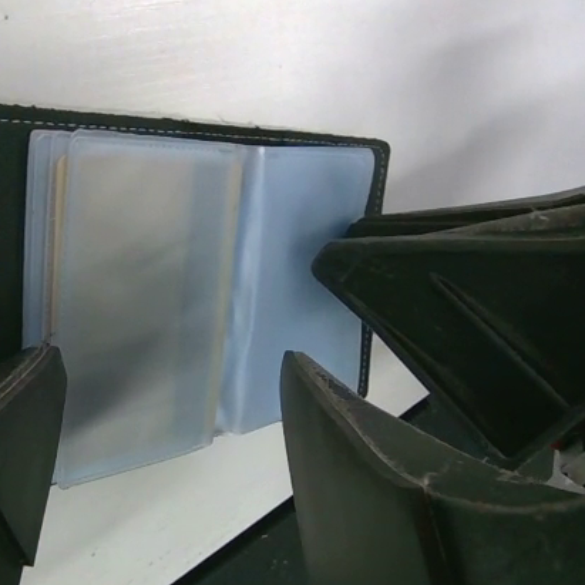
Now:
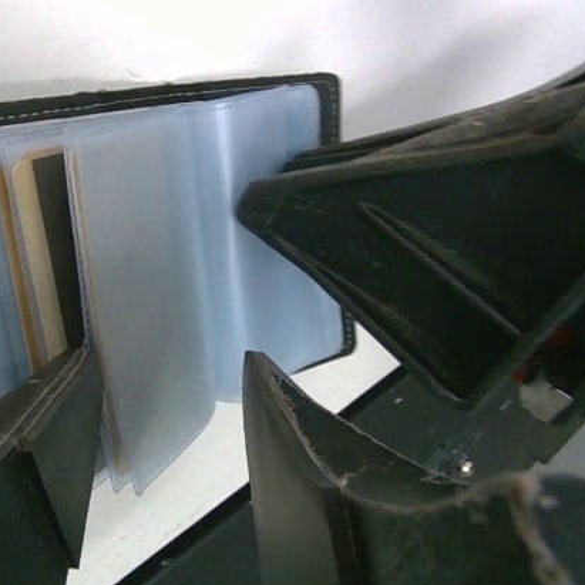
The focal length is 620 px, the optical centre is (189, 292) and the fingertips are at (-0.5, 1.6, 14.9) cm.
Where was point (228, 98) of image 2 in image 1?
[299, 148]
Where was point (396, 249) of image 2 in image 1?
[458, 317]
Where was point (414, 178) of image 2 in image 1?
[483, 259]
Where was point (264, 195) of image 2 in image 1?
[340, 255]
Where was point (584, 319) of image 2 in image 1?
out of view
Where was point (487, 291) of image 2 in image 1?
[539, 363]
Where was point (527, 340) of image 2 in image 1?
[575, 412]
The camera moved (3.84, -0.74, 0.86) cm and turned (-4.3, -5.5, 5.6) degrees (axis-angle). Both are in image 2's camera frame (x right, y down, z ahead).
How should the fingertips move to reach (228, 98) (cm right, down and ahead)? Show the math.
In image 1: (299, 148)
Lens distortion: small
With the camera's turn undone = (299, 148) rotated by (4.3, 5.5, -5.6) degrees = (347, 81)
Disparity in x = 347 − 228 = 119 px
Pixels from centre = 347 − 189 = 158 px
Depth = (focal length × move right − pixels from centre × move ahead) / disparity = (620 × 3.84 − 158 × 0.86) / 119 = (2380.8 − 135.88) / 119 = 2244.92 / 119 = 18.9 cm
Right of the camera = (x − centre x) × depth / focal length = (228 − 189) × 18.9 / 620 = 1.2 cm
Down from the camera = (y − centre y) × depth / focal length = (98 − 292) × 18.9 / 620 = -5.9 cm
Offset = (right, down, depth) − fingertips = (1.2, -5.9, 18.9) − (-0.5, 1.6, 14.9) = (1.7, -7.5, 4.0) cm
If I closed now, would that point be between the fingertips? no
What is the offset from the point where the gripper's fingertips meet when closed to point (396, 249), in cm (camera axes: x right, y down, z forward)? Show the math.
In image 1: (458, 317)
Lens distortion: small
With the camera's turn undone = (458, 317) rotated by (4.3, 5.5, -5.6) degrees = (531, 240)
Disparity in x = 531 − 396 = 135 px
Pixels from centre = 531 − 189 = 342 px
Depth = (focal length × move right − pixels from centre × move ahead) / disparity = (620 × 3.84 − 342 × 0.86) / 135 = (2380.8 − 294.12) / 135 = 2086.68 / 135 = 15.5 cm
Right of the camera = (x − centre x) × depth / focal length = (396 − 189) × 15.5 / 620 = 5.2 cm
Down from the camera = (y − centre y) × depth / focal length = (249 − 292) × 15.5 / 620 = -1.1 cm
Offset = (right, down, depth) − fingertips = (5.2, -1.1, 15.5) − (-0.5, 1.6, 14.9) = (5.7, -2.7, 0.6) cm
If I closed now, would that point be between the fingertips? no
